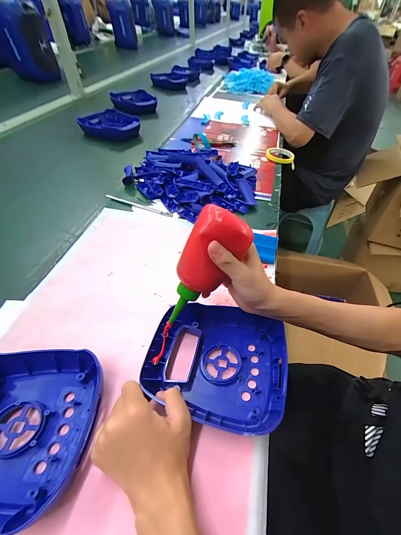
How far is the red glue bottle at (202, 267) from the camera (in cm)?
28.9
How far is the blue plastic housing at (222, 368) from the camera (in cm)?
32.8
